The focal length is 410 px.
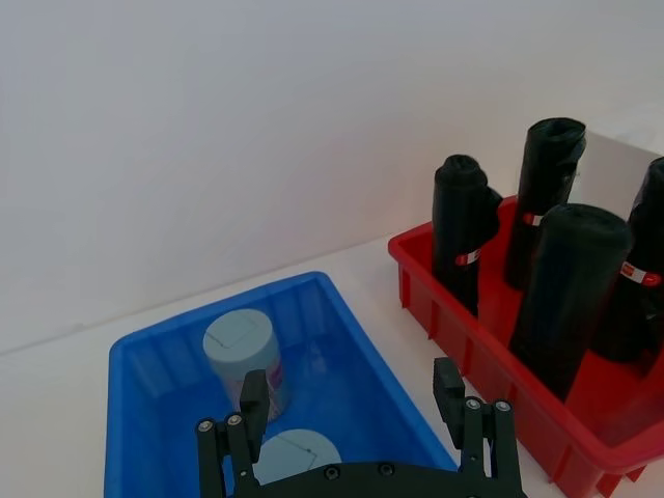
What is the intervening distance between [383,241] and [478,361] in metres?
0.228

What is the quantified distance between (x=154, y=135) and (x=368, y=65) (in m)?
0.209

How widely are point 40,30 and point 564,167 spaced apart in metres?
0.397

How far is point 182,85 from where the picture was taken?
0.342 metres

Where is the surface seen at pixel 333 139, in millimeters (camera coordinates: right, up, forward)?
(0, 107, 420)

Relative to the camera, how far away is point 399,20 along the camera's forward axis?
1.251 feet

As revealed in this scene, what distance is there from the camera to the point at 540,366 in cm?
25.9

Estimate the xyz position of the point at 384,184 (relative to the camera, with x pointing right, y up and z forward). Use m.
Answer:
(0.058, 0.069, 0.474)

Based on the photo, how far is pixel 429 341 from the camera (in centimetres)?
37.2

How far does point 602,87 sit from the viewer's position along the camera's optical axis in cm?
51.8

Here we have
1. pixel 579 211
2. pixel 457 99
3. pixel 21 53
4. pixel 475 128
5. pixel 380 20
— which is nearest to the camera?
pixel 579 211

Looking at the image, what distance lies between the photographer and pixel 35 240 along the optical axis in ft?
1.186

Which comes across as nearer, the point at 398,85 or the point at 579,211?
the point at 579,211

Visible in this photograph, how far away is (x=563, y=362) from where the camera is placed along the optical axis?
25.4cm

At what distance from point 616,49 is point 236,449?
60.1 cm

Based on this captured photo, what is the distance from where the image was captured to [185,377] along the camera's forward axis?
1.112 feet

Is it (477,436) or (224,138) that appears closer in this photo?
(477,436)

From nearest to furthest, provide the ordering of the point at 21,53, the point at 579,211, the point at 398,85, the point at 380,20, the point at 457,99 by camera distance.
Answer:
the point at 579,211 < the point at 21,53 < the point at 380,20 < the point at 398,85 < the point at 457,99

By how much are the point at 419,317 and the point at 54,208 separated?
1.118ft

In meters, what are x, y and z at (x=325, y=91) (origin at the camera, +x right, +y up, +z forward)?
(-0.008, 0.146, 0.391)

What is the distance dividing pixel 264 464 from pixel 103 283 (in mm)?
288

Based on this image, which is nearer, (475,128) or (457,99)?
(457,99)

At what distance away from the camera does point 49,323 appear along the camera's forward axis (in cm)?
40.5
